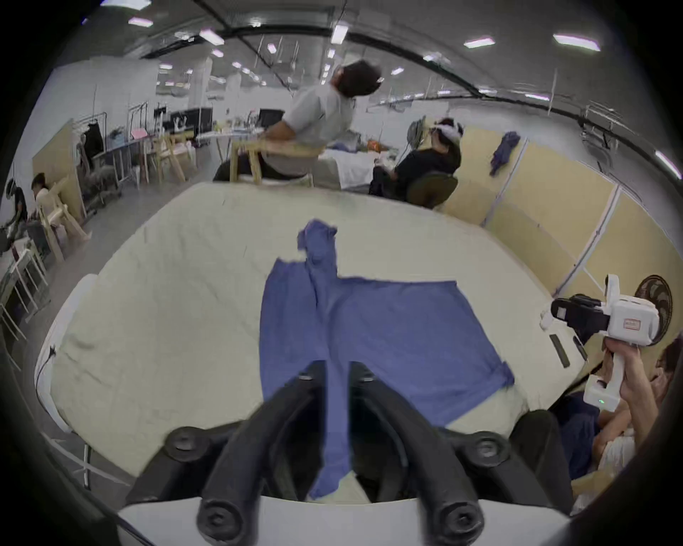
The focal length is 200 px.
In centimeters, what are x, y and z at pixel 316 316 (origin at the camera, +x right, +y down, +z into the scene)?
(-5.2, 8.6, 40.4)

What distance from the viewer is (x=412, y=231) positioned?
0.82 m

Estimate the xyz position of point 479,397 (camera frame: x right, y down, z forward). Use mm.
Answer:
(283, 255, 303)

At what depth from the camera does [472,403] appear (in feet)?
0.97

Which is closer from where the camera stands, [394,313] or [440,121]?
[394,313]

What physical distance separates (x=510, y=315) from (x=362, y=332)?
0.56m

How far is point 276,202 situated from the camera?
0.77 meters

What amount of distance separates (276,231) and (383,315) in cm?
40.9

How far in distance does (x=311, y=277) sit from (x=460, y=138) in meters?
1.42

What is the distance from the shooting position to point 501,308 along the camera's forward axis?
0.55 m

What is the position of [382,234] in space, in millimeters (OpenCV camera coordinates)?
(152, -148, 736)

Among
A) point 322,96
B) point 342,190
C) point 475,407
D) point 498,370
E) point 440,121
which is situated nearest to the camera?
point 475,407

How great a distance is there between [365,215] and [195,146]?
638.9 centimetres

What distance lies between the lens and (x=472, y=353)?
39.9cm

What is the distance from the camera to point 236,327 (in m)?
0.34

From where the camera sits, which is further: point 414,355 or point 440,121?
point 440,121

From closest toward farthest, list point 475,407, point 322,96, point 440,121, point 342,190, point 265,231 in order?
point 475,407
point 265,231
point 322,96
point 440,121
point 342,190

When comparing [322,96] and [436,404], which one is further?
[322,96]

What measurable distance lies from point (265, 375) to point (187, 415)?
153 mm

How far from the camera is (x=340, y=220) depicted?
748 mm

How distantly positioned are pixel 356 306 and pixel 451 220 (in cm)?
102.4

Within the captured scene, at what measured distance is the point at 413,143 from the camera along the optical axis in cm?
260.0

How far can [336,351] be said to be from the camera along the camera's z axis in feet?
1.17
